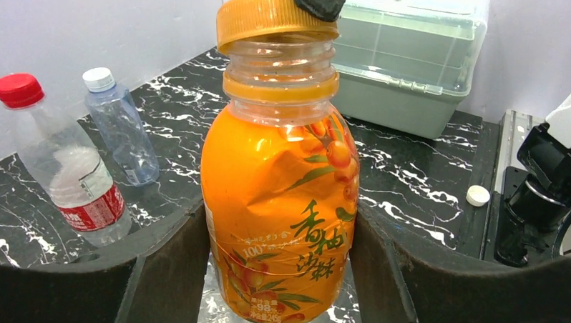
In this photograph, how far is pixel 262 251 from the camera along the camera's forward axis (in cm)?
10.9

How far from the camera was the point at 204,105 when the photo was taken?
65.8cm

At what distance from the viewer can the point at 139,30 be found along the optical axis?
2.208ft

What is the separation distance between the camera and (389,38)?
0.492 meters

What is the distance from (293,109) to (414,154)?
1.649ft

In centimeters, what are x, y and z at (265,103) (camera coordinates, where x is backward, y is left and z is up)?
(-9.7, 0.6, 1.8)

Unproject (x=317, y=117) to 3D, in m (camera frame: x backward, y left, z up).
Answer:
(-0.102, -0.010, 0.014)

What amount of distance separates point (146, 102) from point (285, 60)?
655mm

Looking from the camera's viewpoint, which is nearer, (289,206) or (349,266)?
(289,206)

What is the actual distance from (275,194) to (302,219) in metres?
0.013

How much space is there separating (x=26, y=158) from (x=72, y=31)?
38.2 cm

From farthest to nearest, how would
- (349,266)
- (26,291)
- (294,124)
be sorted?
(349,266), (294,124), (26,291)

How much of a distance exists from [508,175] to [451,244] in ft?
0.623

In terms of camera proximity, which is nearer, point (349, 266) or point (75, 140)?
point (75, 140)

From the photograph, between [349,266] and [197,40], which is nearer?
[349,266]

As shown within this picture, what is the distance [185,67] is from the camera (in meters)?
0.788

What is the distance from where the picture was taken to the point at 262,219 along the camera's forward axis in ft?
0.334

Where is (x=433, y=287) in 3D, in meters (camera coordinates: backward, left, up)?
(-0.060, -0.029, -0.025)

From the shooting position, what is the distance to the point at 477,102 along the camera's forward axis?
66.7 centimetres

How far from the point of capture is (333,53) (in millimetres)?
100

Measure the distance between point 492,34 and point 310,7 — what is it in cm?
66.2

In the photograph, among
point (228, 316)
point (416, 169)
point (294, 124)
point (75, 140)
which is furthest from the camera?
point (416, 169)

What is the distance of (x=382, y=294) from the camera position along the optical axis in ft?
0.302
